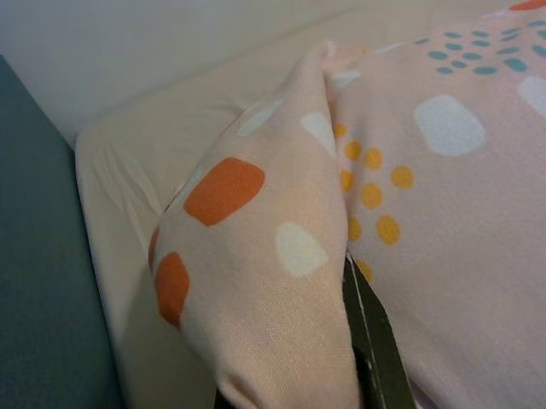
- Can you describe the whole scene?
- A pale pink patterned cloth is bunched up into a raised fold in the middle, with a dark gripper part at the bottom beside it. The cloth has orange, white, yellow and teal shapes on it and lies over a plain cream surface that looks like a fitted sheet. A pale wall is behind, and a dark blue-grey surface runs along the left side.
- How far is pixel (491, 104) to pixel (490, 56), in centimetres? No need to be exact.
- Around 3 centimetres
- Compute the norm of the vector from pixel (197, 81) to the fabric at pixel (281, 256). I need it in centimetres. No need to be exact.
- Around 86 centimetres
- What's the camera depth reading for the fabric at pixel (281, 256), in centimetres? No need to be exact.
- Around 7 centimetres
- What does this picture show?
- It shows a pink cloth with colourful spots and blotches, gathered into a fold next to a dark gripper on what looks like a bed with a cream sheet.
